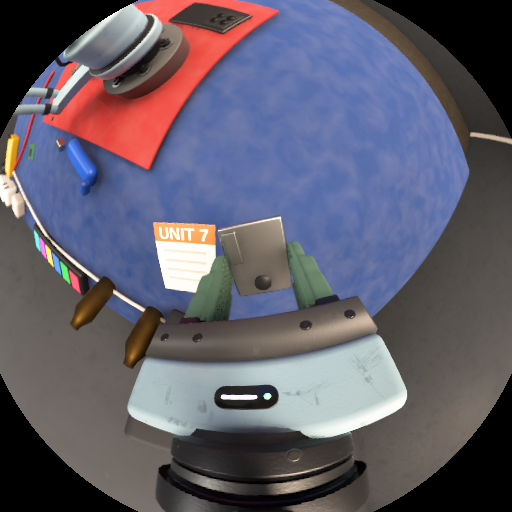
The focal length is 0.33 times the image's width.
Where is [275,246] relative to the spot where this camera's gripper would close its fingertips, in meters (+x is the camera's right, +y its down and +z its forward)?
(0.014, -0.014, -0.011)

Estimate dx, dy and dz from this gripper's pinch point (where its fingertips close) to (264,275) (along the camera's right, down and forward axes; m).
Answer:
(0.006, 0.012, 0.002)

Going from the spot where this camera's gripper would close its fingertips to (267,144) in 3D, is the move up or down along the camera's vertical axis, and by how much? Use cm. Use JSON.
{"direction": "up", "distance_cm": 16.9}

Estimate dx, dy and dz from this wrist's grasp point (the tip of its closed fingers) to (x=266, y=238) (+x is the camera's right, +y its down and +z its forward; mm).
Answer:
(6, -20, -14)

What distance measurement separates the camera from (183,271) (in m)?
0.31

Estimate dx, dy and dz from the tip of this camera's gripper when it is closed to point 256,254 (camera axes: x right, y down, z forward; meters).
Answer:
(-0.002, -0.007, -0.007)

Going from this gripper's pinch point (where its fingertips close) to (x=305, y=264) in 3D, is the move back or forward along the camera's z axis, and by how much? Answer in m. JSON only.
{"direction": "back", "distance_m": 0.046}

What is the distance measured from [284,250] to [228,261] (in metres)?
0.05

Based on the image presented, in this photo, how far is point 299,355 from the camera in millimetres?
47

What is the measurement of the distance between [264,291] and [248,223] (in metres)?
0.07

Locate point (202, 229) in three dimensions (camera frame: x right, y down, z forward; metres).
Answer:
(-0.090, -0.045, 0.273)

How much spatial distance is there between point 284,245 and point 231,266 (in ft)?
0.17

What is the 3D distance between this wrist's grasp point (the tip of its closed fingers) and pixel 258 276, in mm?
14

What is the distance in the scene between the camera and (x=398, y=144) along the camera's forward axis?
18.8 cm

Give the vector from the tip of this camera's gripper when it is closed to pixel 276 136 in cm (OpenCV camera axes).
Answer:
(2.8, -18.1, 5.2)

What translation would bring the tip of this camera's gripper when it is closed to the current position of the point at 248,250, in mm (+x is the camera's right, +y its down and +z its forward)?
(-9, -10, -9)

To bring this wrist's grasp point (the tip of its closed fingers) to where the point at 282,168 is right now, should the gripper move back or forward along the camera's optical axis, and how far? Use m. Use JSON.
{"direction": "forward", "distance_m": 0.076}

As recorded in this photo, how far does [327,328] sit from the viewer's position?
0.05 metres

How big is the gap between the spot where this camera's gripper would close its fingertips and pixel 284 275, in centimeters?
2.8

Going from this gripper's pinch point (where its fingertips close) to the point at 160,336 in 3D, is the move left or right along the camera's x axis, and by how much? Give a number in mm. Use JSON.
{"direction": "left", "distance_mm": 46}
